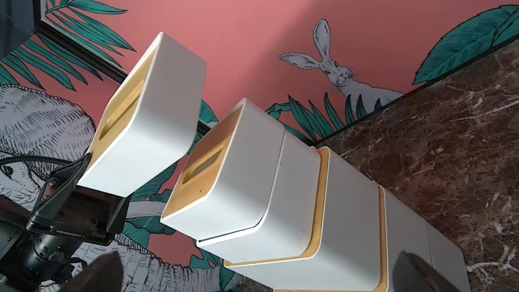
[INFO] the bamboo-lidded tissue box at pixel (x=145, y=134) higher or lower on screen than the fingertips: higher
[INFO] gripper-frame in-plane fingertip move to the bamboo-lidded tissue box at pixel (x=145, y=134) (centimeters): left by 9, then down by 3
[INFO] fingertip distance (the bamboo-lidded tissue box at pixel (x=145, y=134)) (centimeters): 16
